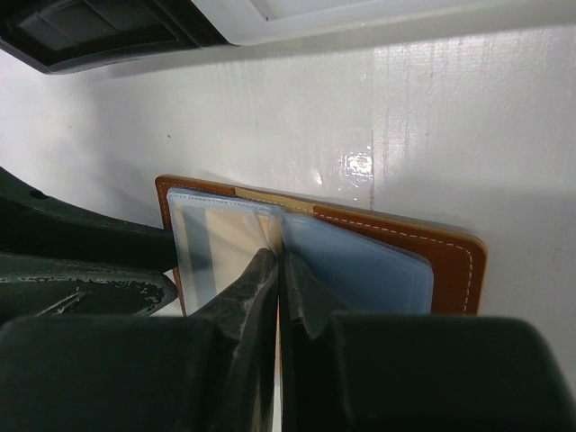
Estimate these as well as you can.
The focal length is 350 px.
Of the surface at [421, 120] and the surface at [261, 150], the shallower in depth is the surface at [421, 120].
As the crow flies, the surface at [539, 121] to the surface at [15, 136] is 37.4 centimetres.
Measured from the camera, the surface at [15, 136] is 30.6 centimetres away.
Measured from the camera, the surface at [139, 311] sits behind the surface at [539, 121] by 7.0 centimetres.
